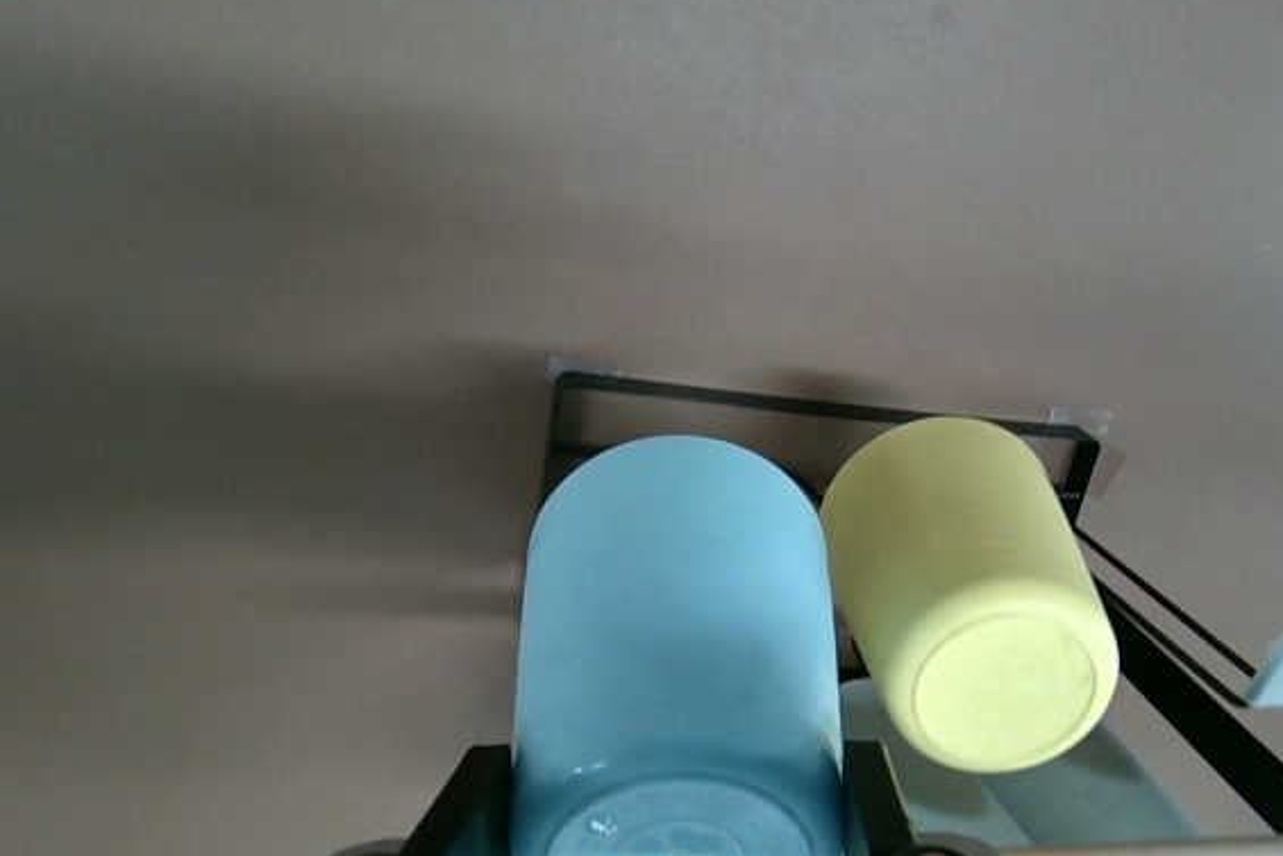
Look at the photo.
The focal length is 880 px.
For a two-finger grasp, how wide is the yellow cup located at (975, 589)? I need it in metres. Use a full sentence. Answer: The real-world width of the yellow cup located at (975, 589) is close to 0.062 m.
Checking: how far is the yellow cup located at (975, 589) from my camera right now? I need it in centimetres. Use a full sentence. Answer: Measured from the camera, the yellow cup located at (975, 589) is 20.6 cm away.
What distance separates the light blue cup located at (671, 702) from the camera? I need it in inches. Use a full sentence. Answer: The estimated depth of the light blue cup located at (671, 702) from the camera is 5.5 in.
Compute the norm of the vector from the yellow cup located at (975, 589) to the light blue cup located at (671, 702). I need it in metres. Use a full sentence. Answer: The estimated distance from the light blue cup located at (671, 702) to the yellow cup located at (975, 589) is 0.095 m.
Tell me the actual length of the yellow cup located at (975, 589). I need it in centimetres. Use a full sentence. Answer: From one end to the other, the yellow cup located at (975, 589) is roughly 10.3 cm.
